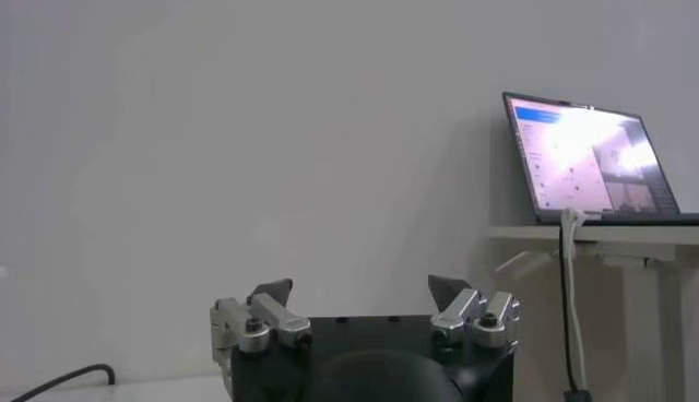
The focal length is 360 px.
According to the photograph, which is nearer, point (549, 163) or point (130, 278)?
point (130, 278)

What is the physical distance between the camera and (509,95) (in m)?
0.72

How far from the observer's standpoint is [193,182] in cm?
56.3

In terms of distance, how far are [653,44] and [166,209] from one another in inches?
45.51

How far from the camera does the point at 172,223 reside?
55.3 cm

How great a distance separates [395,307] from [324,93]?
1.310ft

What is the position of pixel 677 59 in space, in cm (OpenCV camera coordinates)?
(82.0, -36.8, 91.1)

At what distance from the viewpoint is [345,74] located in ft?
2.12

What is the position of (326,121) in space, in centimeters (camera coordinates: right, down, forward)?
(-4.8, -14.5, 63.1)

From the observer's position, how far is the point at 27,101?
1.622 feet

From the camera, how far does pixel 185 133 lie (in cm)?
56.1

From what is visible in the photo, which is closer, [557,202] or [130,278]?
[130,278]

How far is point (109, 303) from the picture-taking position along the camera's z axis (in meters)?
0.53

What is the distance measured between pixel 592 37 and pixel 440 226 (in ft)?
1.96

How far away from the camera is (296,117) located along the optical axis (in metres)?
0.62

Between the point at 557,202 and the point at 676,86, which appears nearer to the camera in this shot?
the point at 557,202

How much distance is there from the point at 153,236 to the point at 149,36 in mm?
302
